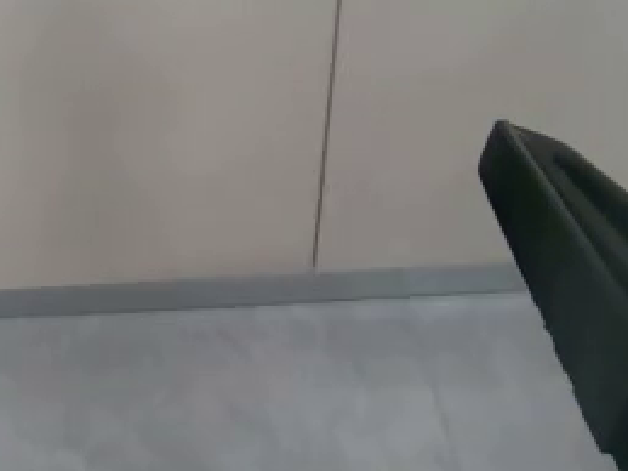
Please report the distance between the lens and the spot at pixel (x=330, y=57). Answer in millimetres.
Along the camera's viewing axis, the spot at pixel (x=330, y=57) is 654 mm out.

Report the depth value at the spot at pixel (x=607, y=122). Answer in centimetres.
Looking through the camera, the spot at pixel (x=607, y=122) is about 76.0 cm away.

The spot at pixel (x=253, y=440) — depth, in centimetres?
The depth of the spot at pixel (x=253, y=440) is 82.7 cm.

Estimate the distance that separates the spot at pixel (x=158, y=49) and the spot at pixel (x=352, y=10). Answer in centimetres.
The distance from the spot at pixel (x=158, y=49) to the spot at pixel (x=352, y=10) is 15.3 cm.

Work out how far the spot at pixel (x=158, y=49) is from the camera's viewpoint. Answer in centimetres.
The z-distance from the camera to the spot at pixel (x=158, y=49) is 61.6 cm.

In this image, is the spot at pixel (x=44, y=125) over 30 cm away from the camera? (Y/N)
Y.

